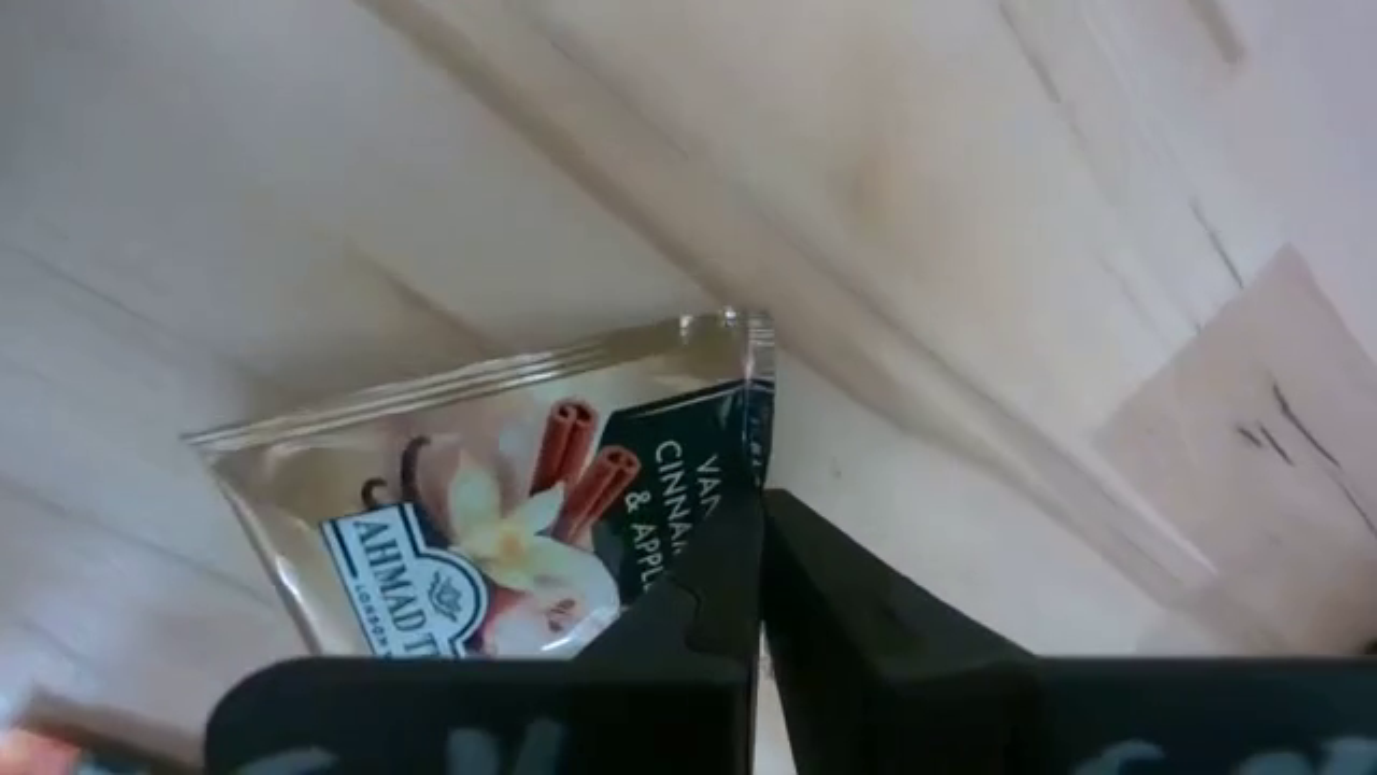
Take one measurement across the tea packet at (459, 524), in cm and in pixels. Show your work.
True span: about 7.5 cm
Edges: (270, 568), (767, 454)
Apparent span = sqrt((767 - 270)^2 + (568 - 454)^2) = 510 px
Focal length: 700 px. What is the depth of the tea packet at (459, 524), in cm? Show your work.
Distance from the camera = focal length * true span / apparent span = 700 * 7.5 / 510 = 10.3 cm
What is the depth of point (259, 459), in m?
0.096
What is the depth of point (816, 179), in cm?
9.9
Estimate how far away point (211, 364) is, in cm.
9.3
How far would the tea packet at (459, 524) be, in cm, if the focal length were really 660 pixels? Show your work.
Distance from the camera = focal length * true span / apparent span = 660 * 7.5 / 510 = 9.7 cm
